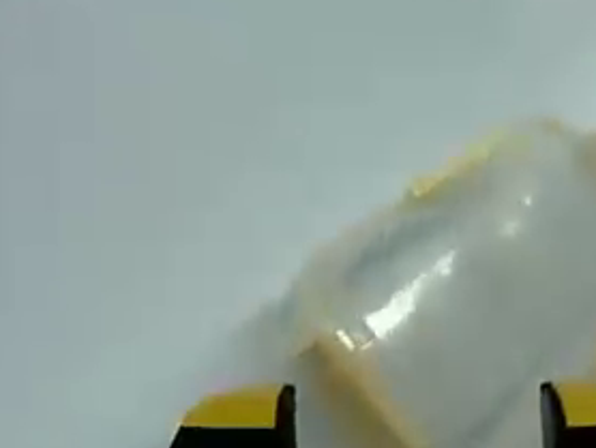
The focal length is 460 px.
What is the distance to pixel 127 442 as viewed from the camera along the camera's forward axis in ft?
0.570

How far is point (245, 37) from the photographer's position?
0.927ft

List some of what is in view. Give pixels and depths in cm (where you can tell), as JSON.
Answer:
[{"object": "white worktop", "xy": [46, 153], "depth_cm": 22.3}, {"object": "clear plastic food container", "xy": [477, 303]}]

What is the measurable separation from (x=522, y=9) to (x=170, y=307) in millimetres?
410

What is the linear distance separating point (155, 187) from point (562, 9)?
45.5 cm

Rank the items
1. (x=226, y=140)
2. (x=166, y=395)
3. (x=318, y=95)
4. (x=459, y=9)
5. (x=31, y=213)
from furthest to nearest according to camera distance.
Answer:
(x=459, y=9)
(x=318, y=95)
(x=226, y=140)
(x=31, y=213)
(x=166, y=395)

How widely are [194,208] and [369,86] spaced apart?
140 mm

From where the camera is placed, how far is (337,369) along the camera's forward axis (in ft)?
0.658

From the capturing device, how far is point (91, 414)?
0.176 metres

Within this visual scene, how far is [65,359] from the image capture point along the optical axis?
184mm

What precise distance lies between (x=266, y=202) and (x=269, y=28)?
0.430 ft

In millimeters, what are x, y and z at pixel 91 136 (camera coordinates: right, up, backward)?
(-118, 44, -233)

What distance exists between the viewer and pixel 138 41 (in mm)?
266

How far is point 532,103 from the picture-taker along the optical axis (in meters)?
0.312

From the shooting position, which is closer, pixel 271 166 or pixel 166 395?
pixel 166 395

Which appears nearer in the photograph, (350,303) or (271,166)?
(350,303)

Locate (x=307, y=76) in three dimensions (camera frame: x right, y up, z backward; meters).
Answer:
(0.004, 0.092, -0.278)

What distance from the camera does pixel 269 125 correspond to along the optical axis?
0.842ft
